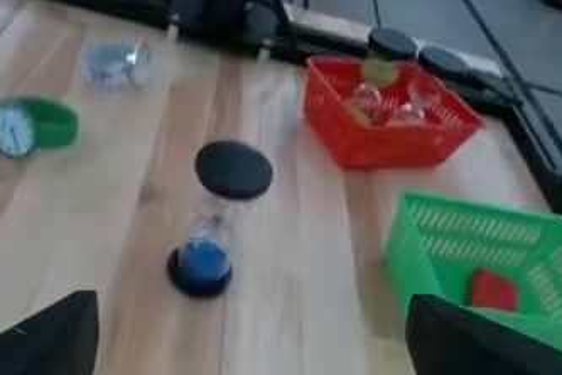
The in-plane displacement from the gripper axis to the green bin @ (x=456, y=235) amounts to 19cm right and 11cm down.
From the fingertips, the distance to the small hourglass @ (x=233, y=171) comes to 21cm.
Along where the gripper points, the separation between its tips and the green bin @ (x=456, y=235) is 31cm.
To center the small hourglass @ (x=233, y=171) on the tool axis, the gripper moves 1cm right and 3cm down.
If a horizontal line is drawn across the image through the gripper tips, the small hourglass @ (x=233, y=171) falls above it.
